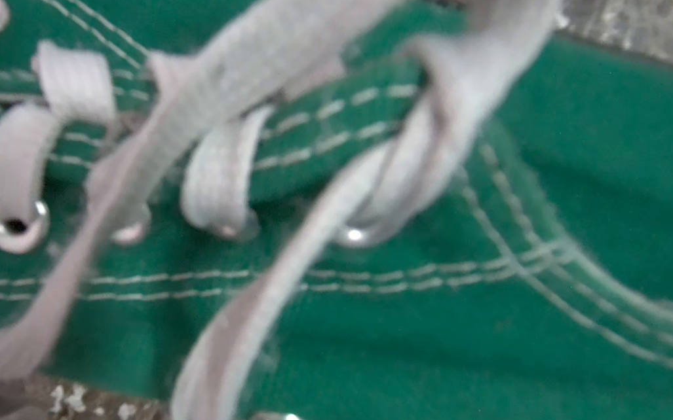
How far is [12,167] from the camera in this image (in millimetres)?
52

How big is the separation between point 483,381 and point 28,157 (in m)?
0.064

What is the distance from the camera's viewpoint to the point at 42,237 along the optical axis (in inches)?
2.28

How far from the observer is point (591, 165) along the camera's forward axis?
74 millimetres

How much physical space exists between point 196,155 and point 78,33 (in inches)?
1.62

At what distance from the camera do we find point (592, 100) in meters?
0.077

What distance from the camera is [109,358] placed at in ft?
0.190

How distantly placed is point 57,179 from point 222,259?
26 mm

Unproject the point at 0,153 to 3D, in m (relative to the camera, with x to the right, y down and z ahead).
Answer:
(-0.045, -0.008, 0.052)

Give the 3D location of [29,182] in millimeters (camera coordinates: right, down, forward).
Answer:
(-42, -4, 53)

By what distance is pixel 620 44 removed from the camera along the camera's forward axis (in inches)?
4.49

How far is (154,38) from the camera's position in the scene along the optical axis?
0.072 metres

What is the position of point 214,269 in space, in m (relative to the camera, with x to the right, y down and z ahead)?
(-0.017, 0.008, 0.060)

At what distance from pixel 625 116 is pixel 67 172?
79 mm

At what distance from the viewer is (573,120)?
0.248 feet

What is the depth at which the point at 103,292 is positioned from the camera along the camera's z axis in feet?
0.192
